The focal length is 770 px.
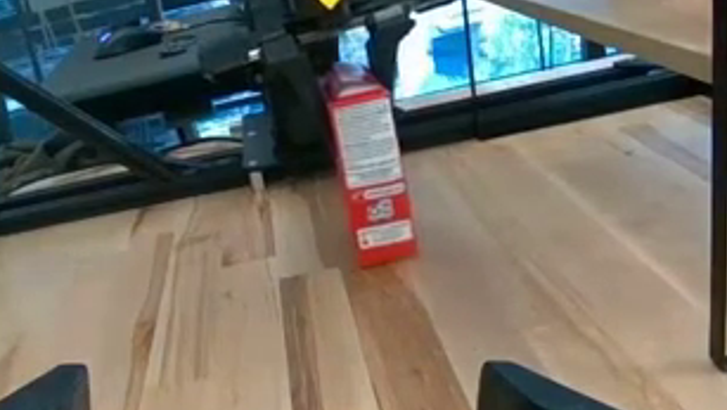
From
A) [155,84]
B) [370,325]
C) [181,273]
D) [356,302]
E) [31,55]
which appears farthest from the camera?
[31,55]

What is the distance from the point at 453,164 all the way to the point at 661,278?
0.882 feet

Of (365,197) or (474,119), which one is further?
(474,119)

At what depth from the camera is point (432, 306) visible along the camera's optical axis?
1.603ft

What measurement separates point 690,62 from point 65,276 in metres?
0.48

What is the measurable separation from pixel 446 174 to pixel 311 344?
0.28 m

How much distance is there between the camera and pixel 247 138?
31.70 inches

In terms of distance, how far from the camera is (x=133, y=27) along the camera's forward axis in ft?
4.64

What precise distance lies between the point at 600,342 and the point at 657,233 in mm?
136

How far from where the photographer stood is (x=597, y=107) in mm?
786

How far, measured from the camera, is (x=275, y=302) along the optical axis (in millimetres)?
523

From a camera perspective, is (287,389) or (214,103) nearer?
(287,389)

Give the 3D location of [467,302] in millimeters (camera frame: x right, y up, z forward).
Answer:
(62, -60, 489)

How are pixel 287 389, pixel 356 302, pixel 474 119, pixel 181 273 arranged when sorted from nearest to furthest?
pixel 287 389 < pixel 356 302 < pixel 181 273 < pixel 474 119

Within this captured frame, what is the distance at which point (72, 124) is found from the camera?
711 millimetres

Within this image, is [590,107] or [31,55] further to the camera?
[31,55]

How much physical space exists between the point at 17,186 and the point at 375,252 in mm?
489

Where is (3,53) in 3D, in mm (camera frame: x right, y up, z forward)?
(-844, 361, 1715)

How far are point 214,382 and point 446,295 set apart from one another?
157 millimetres

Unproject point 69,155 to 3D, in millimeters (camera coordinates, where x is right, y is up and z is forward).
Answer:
(-341, 59, 857)

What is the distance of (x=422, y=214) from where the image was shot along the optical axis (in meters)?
0.63

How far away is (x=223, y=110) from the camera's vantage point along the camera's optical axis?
3.598ft

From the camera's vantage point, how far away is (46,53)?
172.1 centimetres
